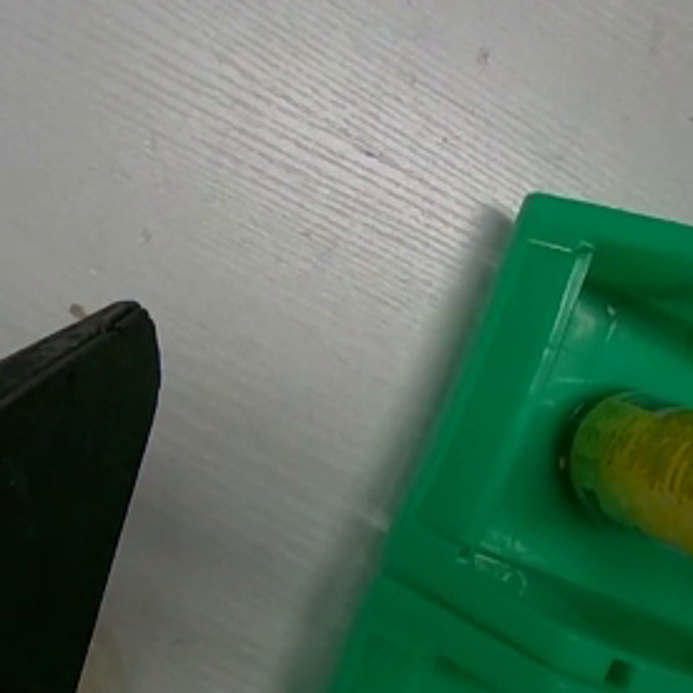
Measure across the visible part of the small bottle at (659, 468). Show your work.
True size: about 3.7 cm
Opposite edges: (633, 527), (687, 408)
Size in pixels = sqrt((687 - 633)^2 + (527 - 408)^2) = 131 px
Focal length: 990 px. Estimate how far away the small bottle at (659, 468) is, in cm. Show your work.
Depth = focal length * true size / size in pixels = 990 * 3.7 / 131 = 28.0 cm
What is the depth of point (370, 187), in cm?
32.0
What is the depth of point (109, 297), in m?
0.298
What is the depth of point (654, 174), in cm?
34.5
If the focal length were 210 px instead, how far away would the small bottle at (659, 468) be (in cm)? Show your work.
Depth = focal length * true size / size in pixels = 210 * 3.7 / 131 = 5.9 cm
